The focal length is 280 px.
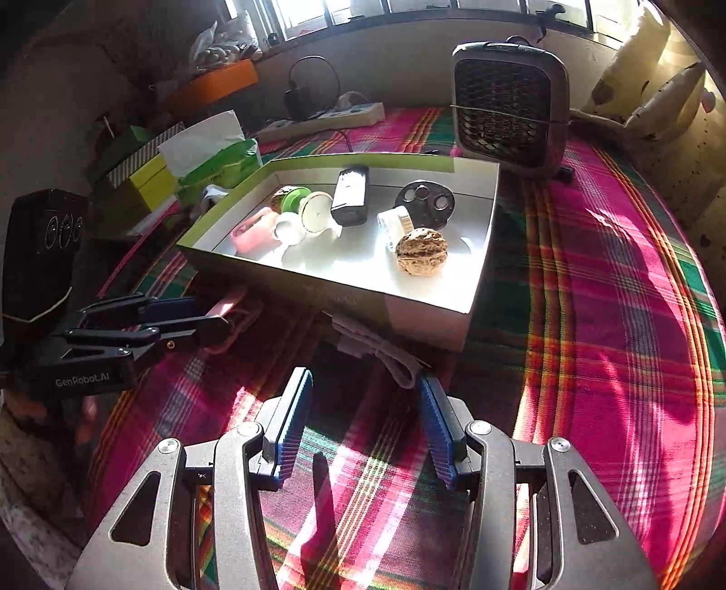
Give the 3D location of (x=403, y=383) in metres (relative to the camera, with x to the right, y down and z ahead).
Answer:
(0.021, 0.038, 0.131)

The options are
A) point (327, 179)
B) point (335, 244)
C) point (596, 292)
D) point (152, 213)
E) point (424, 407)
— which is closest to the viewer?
point (424, 407)

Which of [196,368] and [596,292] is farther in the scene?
[196,368]

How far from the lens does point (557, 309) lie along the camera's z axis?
0.13 meters

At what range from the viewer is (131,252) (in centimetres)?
32.1

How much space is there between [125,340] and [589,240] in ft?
1.01

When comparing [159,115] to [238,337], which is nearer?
[238,337]

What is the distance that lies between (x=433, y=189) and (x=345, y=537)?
0.21 meters

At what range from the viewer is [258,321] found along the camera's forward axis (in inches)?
7.04

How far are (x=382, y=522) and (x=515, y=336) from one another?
113 mm

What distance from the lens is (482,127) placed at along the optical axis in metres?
0.20

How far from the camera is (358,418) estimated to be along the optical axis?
12.7 centimetres

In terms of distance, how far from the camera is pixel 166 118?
0.46m

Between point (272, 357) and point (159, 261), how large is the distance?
24.9 cm

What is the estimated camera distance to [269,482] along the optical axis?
63 mm

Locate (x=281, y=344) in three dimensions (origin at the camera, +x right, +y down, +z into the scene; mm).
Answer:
(-48, 24, 163)

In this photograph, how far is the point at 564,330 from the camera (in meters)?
0.12
